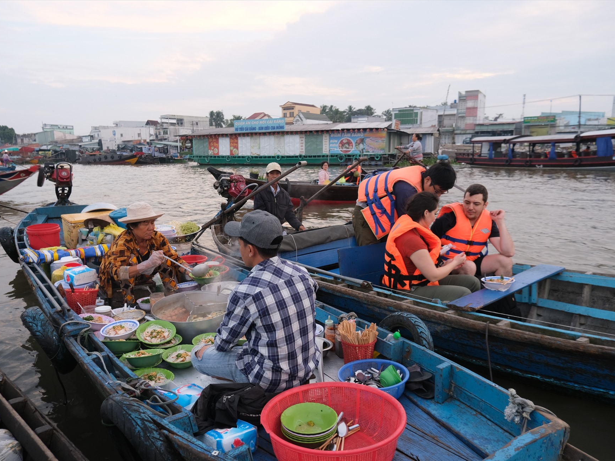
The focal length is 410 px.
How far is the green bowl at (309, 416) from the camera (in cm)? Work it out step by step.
Endpoints: (280, 418), (337, 418)
Physical size ≈ 30.3 cm
Apparent size = 337 − 280 = 57 px
Depth = focal length × physical size ÷ apparent size = 410 × 30.3 ÷ 57 = 217.9 cm
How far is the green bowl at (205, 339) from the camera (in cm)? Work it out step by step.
Endpoints: (192, 339), (214, 338)
Physical size ≈ 18.9 cm
Apparent size = √((214 − 192)² + (339 − 338)²) = 22 px
Depth = focal length × physical size ÷ apparent size = 410 × 18.9 ÷ 22 = 352.2 cm
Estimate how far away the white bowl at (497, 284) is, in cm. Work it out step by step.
Endpoints: (480, 279), (513, 282)
Physical size ≈ 33.0 cm
Apparent size = √((513 − 480)² + (282 − 279)²) = 33 px
Depth = focal length × physical size ÷ apparent size = 410 × 33.0 ÷ 33 = 410.0 cm
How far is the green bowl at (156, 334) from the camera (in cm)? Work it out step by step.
Endpoints: (137, 337), (175, 328)
Physical size ≈ 35.6 cm
Apparent size = √((175 − 137)² + (337 − 328)²) = 39 px
Depth = focal length × physical size ÷ apparent size = 410 × 35.6 ÷ 39 = 374.3 cm
